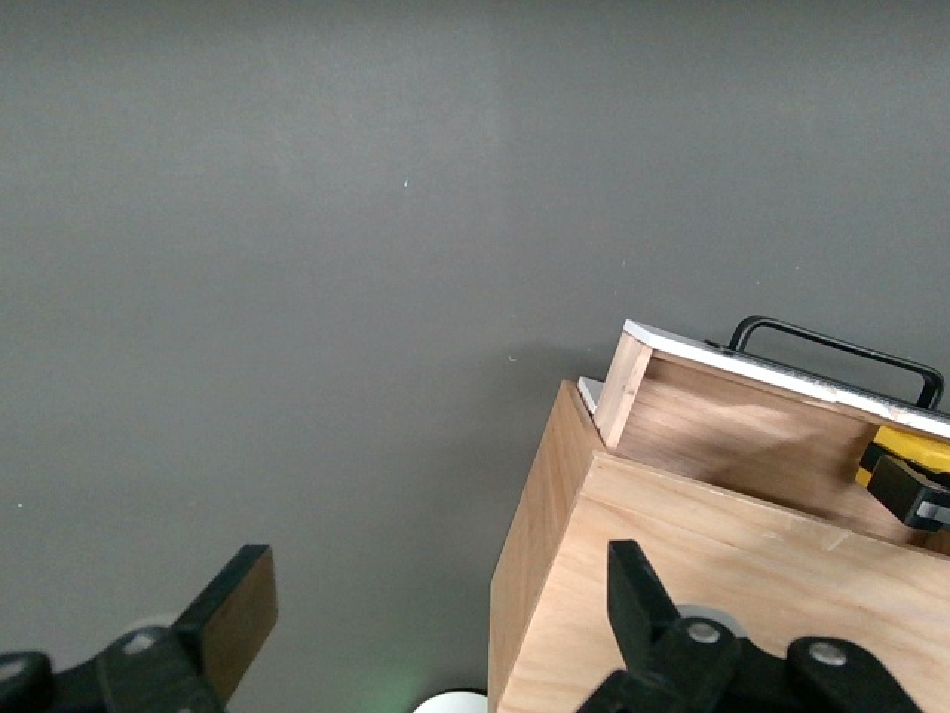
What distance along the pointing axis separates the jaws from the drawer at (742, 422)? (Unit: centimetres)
29.9
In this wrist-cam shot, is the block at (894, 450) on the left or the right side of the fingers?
right
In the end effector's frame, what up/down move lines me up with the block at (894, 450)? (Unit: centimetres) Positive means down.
2.3
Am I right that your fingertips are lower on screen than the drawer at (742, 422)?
yes
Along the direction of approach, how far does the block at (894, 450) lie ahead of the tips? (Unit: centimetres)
24.9
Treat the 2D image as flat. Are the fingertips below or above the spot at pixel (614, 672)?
above
